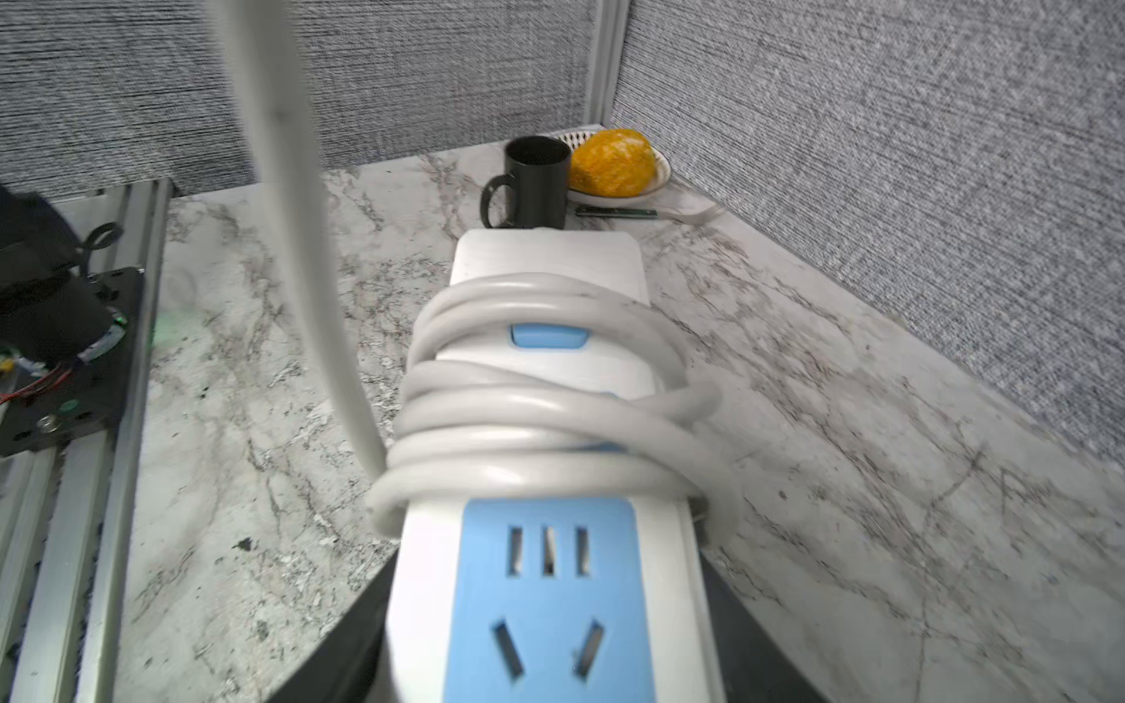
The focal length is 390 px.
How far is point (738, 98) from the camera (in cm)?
56.7
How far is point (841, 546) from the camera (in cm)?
29.3
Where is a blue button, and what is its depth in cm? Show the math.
Location: (549, 335)
Opposite edges: (509, 335), (589, 337)
Size in pixels = √((589 − 509)² + (337 − 335)²) = 80 px
Real size ≈ 1.7 cm
Depth = focal length × real size / size in pixels = 390 × 1.7 / 80 = 8.3 cm
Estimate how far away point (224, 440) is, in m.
0.318
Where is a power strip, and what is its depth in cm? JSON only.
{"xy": [549, 607], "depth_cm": 6.2}
